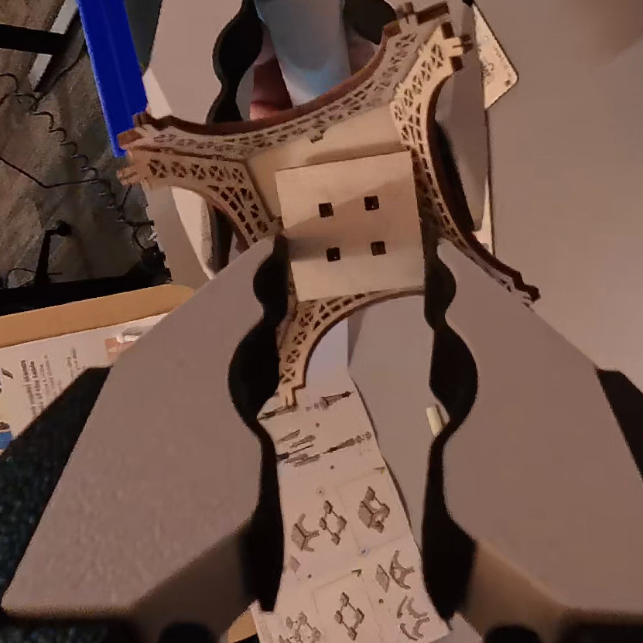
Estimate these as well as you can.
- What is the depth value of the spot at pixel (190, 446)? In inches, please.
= 3.3
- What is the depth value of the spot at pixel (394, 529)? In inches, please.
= 23.3
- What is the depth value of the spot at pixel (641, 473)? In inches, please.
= 3.0
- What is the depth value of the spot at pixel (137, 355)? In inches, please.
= 3.9
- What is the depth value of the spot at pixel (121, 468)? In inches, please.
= 3.2
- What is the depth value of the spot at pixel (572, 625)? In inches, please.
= 2.4
